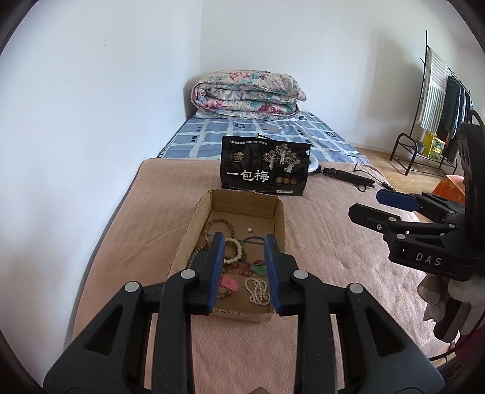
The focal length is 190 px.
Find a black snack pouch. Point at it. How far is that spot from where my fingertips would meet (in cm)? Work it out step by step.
Where the fingertips would meet: pixel (243, 240), depth ~ 13.1 cm
Black snack pouch: pixel (268, 166), depth ~ 49.1 cm
Ahead = object depth - fingertip depth = 49.1 - 13.1 = 36.0 cm
Right of the fingertips ~ 6.7 cm
Down from the fingertips ~ -10.1 cm
Distance = sqrt(ahead**2 + right**2 + down**2) = sqrt(36.0**2 + 6.7**2 + (-10.1)**2) = 38.0 cm
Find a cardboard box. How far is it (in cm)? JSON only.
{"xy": [258, 212], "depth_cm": 43.5}
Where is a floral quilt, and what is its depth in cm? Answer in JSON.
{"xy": [243, 93], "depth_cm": 106.9}
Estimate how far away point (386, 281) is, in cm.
28.9
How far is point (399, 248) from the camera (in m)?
0.090
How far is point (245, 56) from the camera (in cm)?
128.4
